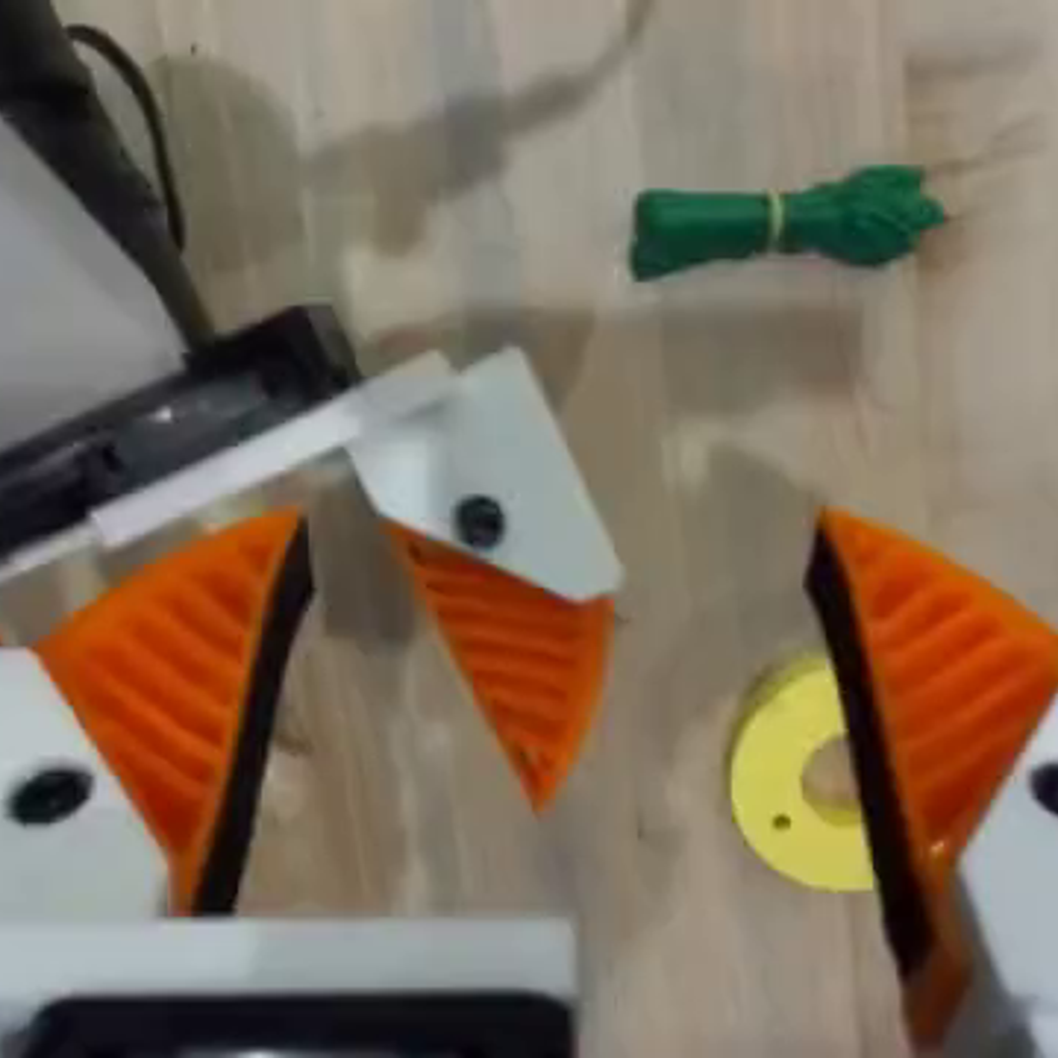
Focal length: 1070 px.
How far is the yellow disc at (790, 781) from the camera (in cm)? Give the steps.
Actual size ≈ 8.2 cm
Edge pixels: (771, 676), (810, 887)
Size in the image = √((810 − 771)² + (887 − 676)²) = 215 px
Depth = focal length × actual size ÷ size in the image = 1070 × 8.2 ÷ 215 = 40.8 cm
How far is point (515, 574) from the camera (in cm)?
23.0
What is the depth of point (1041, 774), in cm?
12.1
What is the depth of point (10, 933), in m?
0.10
